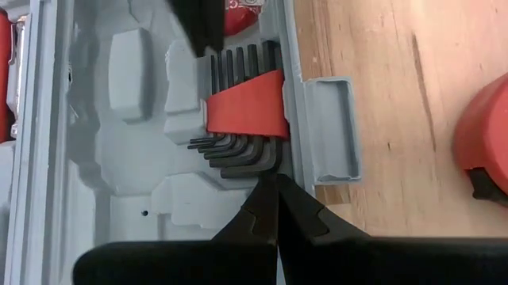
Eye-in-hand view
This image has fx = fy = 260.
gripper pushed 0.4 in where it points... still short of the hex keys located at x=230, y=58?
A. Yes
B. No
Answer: A
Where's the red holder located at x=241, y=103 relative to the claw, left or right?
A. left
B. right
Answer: A
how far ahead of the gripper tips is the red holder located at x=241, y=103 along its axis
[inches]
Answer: 0.4 in.
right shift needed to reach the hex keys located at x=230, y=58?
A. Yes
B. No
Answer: B
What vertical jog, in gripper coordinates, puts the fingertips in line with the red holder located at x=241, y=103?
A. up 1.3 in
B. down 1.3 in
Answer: A
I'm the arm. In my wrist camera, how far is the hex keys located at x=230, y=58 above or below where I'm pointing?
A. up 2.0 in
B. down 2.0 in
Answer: A
